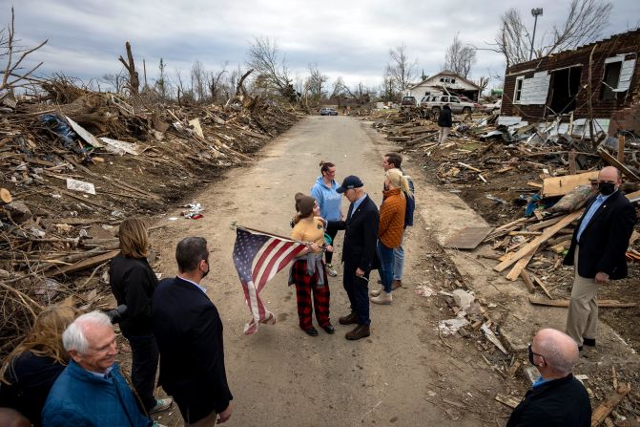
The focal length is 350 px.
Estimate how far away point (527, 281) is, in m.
5.48
